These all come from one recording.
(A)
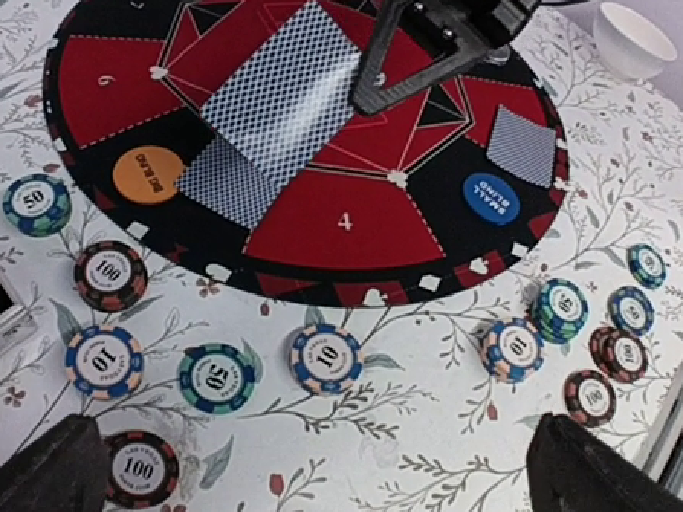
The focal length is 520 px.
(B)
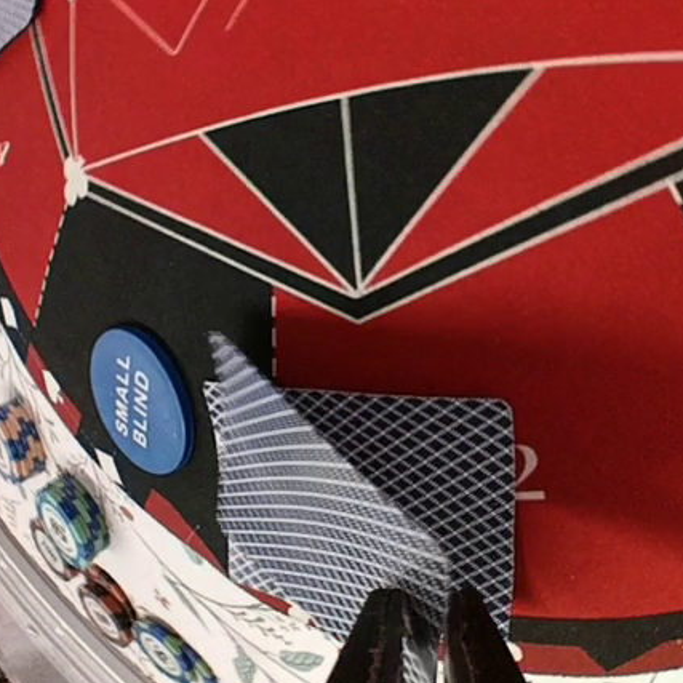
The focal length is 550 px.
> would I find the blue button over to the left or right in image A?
Right.
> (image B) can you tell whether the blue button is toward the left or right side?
Left.
